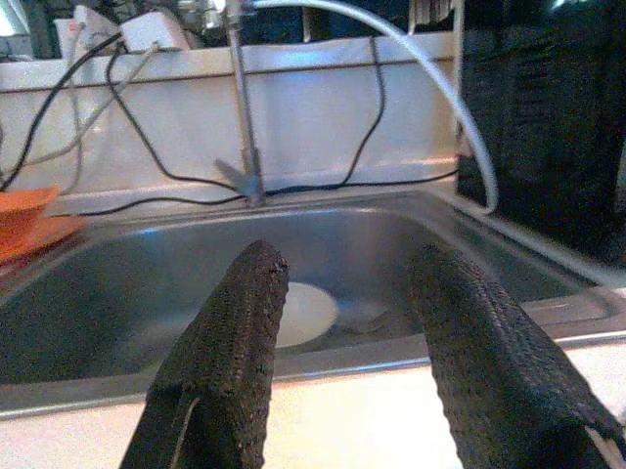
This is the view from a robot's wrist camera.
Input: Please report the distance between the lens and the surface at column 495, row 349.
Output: 6.3 cm
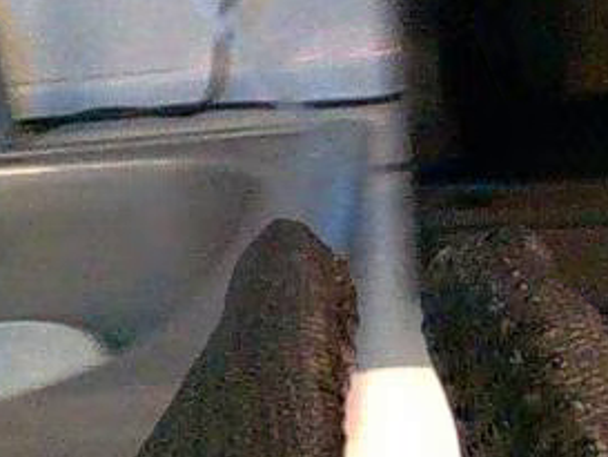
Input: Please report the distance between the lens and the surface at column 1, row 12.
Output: 65.2 cm
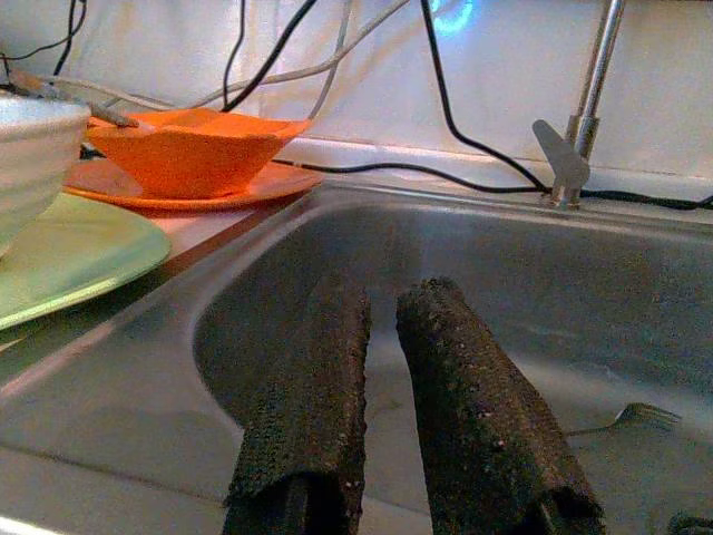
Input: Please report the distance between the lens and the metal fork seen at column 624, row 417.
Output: 41.6 cm
